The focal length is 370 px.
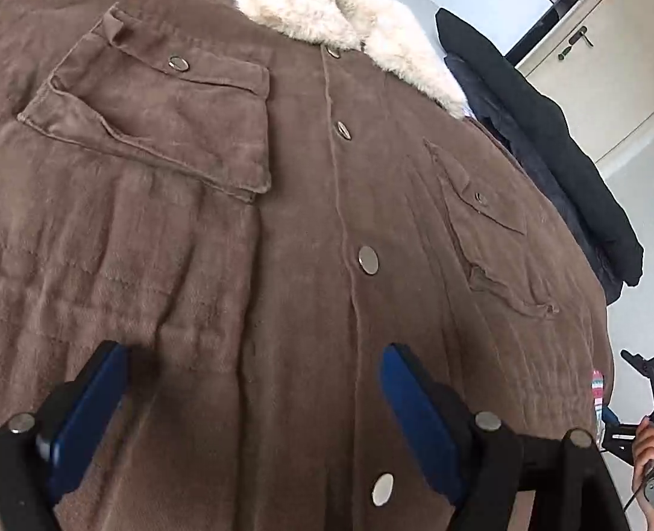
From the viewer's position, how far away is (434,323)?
0.616ft

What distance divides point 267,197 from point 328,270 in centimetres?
4.3

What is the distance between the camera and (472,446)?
0.072m

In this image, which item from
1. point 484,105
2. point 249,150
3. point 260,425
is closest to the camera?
point 260,425

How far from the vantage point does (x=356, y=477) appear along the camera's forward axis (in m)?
0.126

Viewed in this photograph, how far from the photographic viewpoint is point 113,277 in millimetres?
108

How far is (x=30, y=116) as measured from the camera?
11.0 cm

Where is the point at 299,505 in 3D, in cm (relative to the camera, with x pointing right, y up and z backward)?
(-0.6, -8.4, -10.9)

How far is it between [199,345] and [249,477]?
49mm

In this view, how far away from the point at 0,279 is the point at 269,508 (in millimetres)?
117

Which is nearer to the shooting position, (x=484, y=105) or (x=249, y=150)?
(x=249, y=150)

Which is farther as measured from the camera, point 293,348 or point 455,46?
point 455,46

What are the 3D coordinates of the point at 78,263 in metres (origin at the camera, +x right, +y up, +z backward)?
(-0.081, 0.000, -0.102)

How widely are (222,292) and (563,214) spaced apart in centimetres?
57.4

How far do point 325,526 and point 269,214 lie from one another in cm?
13.1

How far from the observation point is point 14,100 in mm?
108

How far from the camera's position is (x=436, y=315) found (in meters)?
0.191

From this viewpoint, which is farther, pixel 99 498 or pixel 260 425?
pixel 260 425

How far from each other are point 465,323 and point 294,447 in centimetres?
12.6

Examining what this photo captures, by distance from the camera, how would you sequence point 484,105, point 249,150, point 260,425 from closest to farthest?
1. point 260,425
2. point 249,150
3. point 484,105

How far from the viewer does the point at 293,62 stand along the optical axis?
0.786 feet

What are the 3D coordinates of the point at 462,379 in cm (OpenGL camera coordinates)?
(7.5, -6.0, -18.3)

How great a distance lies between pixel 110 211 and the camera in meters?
0.117
